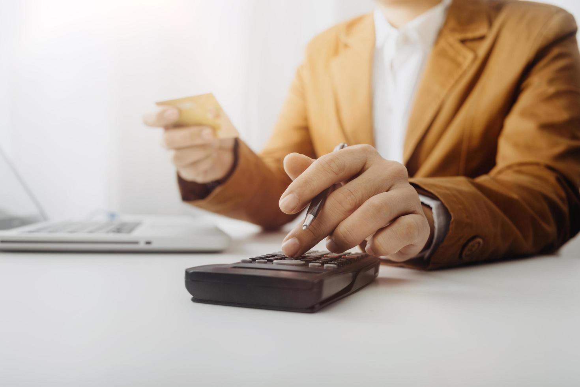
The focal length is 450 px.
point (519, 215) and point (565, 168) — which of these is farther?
point (565, 168)

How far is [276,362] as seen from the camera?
26 cm

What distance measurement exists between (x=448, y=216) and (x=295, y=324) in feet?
1.11

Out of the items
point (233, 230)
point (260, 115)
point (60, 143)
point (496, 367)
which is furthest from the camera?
point (260, 115)

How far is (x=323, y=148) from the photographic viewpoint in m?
1.25

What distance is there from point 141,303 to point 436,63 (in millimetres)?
872

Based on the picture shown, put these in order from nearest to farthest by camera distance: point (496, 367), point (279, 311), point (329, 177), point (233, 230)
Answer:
point (496, 367) → point (279, 311) → point (329, 177) → point (233, 230)

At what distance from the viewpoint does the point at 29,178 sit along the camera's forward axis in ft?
5.09

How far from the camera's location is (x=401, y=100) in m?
1.14

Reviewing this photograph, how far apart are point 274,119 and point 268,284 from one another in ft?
5.30

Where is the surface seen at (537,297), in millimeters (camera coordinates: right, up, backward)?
(243, -101, -443)

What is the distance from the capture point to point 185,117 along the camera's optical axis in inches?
30.3

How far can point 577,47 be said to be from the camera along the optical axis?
0.97 m

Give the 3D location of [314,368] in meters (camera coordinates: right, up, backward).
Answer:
(0.01, -0.10, -0.26)

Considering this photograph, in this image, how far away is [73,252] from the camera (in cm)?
69

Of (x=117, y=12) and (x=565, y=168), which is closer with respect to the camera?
(x=565, y=168)

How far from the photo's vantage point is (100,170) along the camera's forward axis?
1.66 meters

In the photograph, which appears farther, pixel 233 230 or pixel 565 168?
pixel 233 230

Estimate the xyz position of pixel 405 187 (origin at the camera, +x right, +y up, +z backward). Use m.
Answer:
(0.13, 0.01, -0.49)

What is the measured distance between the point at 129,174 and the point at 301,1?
0.99 meters

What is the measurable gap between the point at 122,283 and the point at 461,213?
421 mm

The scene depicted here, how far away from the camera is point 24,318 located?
0.35 m

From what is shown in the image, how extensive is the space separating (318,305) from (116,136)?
150 centimetres
